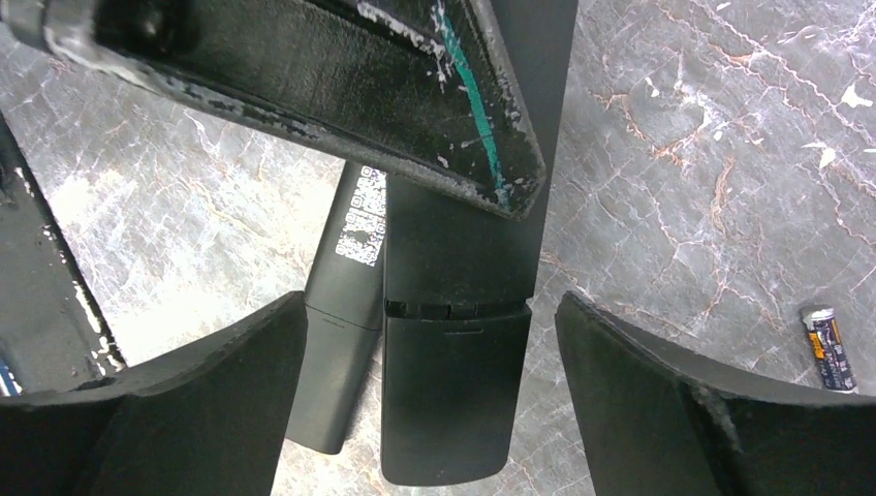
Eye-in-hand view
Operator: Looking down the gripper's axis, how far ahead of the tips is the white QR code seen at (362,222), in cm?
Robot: roughly 5.0 cm
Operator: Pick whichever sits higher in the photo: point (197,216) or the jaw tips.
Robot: point (197,216)
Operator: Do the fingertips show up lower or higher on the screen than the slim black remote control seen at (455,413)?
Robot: higher
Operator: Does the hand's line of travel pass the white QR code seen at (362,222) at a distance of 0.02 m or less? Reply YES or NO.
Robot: NO
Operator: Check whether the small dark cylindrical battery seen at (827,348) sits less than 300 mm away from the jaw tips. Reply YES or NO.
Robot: YES
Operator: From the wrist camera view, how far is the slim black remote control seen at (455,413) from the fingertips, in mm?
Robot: roughly 42 mm
